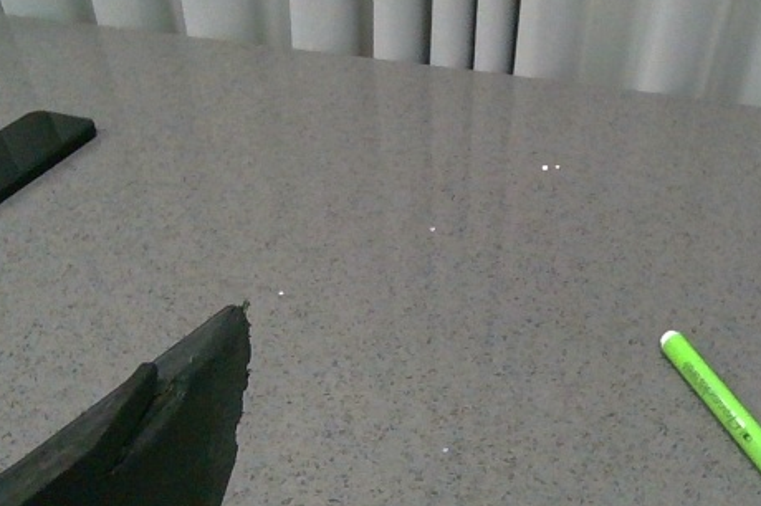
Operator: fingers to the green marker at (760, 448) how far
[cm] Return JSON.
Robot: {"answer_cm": 30.1}
